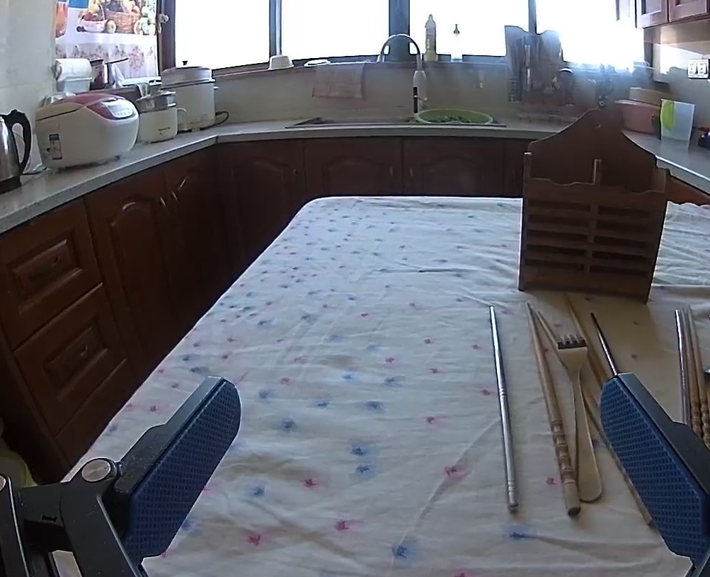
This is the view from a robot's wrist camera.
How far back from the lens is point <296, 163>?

152.7 centimetres from the camera.

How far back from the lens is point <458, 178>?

144.5 centimetres from the camera.

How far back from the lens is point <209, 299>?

159.9 centimetres from the camera.

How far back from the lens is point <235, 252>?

172.9 centimetres from the camera.

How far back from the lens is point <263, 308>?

41.7 centimetres from the camera.

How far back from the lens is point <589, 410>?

25.5 centimetres from the camera.

